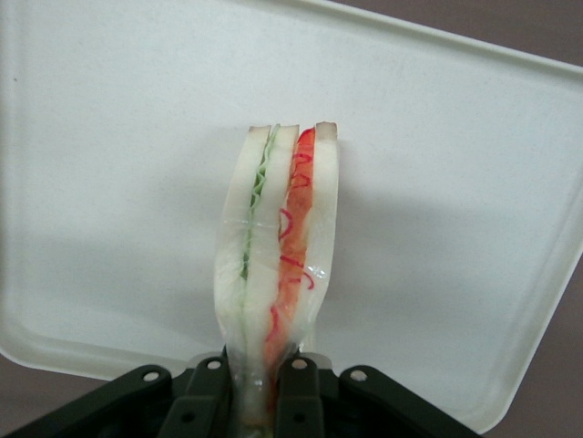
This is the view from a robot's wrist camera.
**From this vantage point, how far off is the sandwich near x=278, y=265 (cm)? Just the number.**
13.8

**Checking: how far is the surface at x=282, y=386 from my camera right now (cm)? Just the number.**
10.4

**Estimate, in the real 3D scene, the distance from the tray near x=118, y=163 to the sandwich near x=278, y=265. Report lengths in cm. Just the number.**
14.3

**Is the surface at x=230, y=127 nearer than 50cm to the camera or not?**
Yes.

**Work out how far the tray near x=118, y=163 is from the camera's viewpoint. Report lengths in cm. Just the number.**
22.0

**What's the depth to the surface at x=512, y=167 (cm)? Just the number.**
22.3

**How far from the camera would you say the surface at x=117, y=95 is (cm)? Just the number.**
20.9

